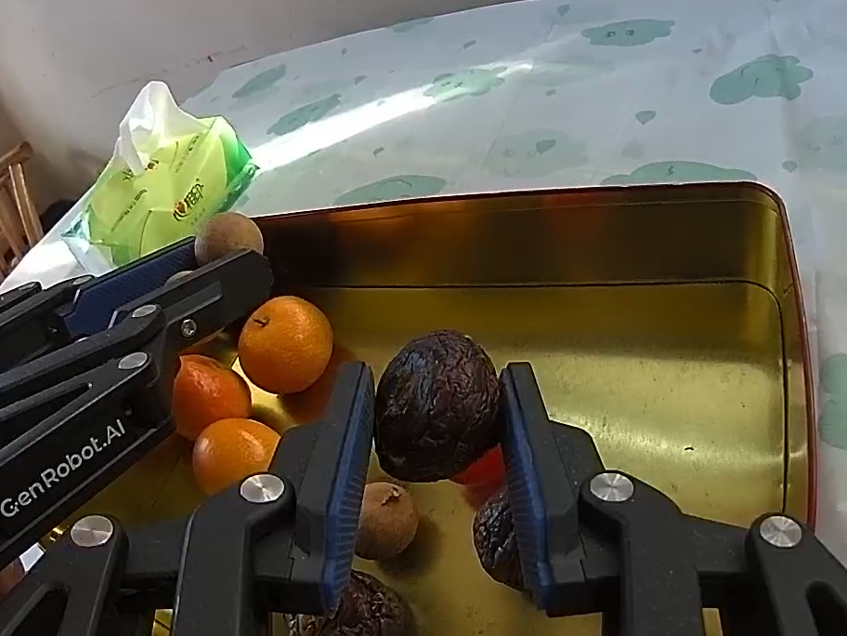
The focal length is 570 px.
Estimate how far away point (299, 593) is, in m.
0.06
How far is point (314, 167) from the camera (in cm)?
38.5
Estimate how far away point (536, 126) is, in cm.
32.1
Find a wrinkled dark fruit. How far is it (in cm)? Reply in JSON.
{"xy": [440, 388], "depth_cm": 10.6}
